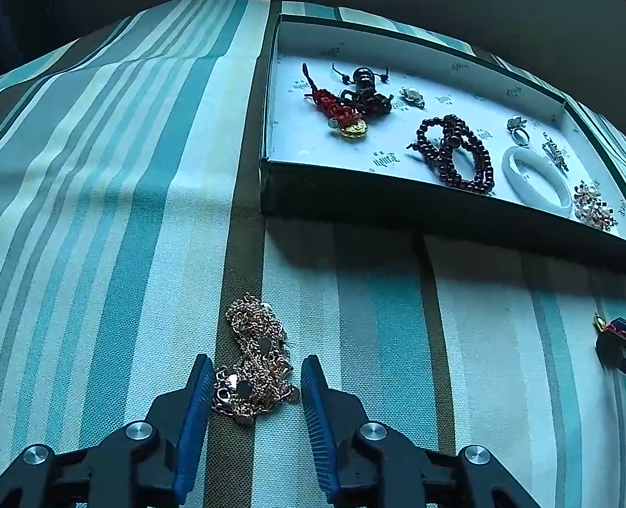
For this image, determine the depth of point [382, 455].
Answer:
About 6.9 cm.
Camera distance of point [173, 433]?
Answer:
About 7.2 cm.
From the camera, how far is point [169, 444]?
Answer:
About 6.8 cm.
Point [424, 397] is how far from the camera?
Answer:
About 13.0 cm.
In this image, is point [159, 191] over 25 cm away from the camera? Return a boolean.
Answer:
False
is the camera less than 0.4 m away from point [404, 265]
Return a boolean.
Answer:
True
